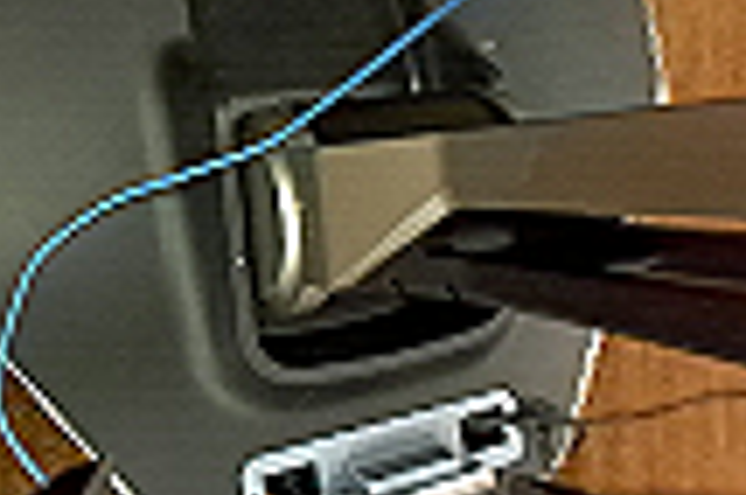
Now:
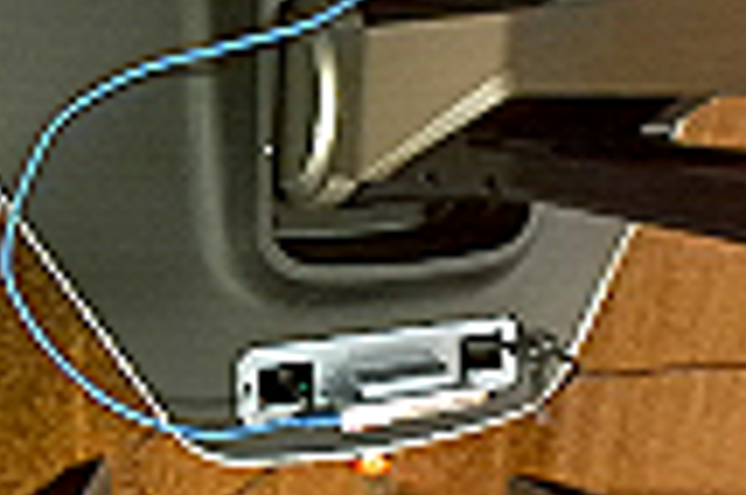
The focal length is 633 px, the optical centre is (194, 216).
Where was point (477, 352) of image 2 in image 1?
[479, 429]
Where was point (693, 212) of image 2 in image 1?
[634, 318]
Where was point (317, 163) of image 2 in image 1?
[288, 274]
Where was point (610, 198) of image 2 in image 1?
[560, 304]
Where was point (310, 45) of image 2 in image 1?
[268, 163]
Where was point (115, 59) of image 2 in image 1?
[85, 193]
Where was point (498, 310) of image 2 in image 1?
[492, 383]
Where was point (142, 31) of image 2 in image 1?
[108, 163]
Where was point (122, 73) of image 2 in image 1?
[93, 206]
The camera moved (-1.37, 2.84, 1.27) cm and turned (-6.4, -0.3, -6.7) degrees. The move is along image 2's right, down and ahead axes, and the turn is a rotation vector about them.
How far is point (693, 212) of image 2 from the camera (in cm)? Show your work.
In image 1: (634, 318)
Lens distortion: small
Without the rotation = (634, 318) rotated by (6.4, 0.3, 6.7) degrees = (621, 297)
Shift in y = 297 − 212 = 85 px
Pixels from centre = 297 − 216 = 81 px
Depth = (focal length × move down − pixels from centre × move ahead) / shift = (633 × 2.84 − 81 × 1.27) / 85 = (1797.72 − 102.87) / 85 = 1694.85 / 85 = 19.9 cm
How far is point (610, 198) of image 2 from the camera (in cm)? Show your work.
In image 1: (560, 304)
Lens distortion: small
Without the rotation = (560, 304) rotated by (6.4, 0.3, 6.7) degrees = (551, 275)
Shift in y = 275 − 198 = 77 px
Pixels from centre = 275 − 216 = 59 px
Depth = (focal length × move down − pixels from centre × move ahead) / shift = (633 × 2.84 − 59 × 1.27) / 77 = (1797.72 − 74.93) / 77 = 1722.79 / 77 = 22.4 cm
